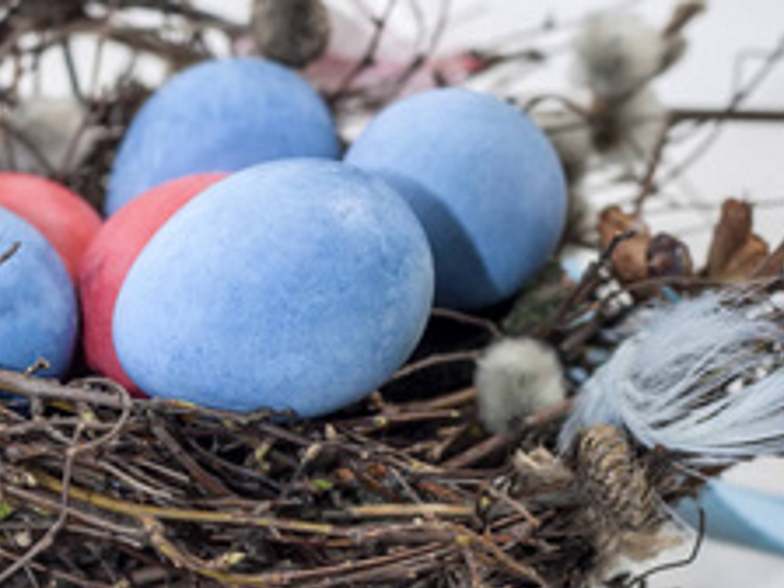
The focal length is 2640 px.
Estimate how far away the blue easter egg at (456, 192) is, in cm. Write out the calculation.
Endpoints: (398, 100), (520, 290)
Real size ≈ 4.3 cm
Apparent size = √((520 - 398)² + (290 - 100)²) = 226 px
Distance = focal length · real size / apparent size = 2640 · 4.3 / 226 = 50.2 cm
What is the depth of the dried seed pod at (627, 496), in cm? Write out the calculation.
Endpoints: (592, 424), (646, 562)
Real size ≈ 2.5 cm
Apparent size = √((646 - 592)² + (562 - 424)²) = 148 px
Distance = focal length · real size / apparent size = 2640 · 2.5 / 148 = 44.6 cm
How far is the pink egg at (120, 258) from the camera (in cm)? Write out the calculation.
Endpoints: (207, 172), (126, 390)
Real size ≈ 4.3 cm
Apparent size = √((207 - 126)² + (390 - 172)²) = 233 px
Distance = focal length · real size / apparent size = 2640 · 4.3 / 233 = 48.7 cm
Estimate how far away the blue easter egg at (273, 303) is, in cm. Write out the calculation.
Endpoints: (115, 303), (434, 303)
Real size ≈ 5.5 cm
Apparent size = 434 - 115 = 319 px
Distance = focal length · real size / apparent size = 2640 · 5.5 / 319 = 45.5 cm
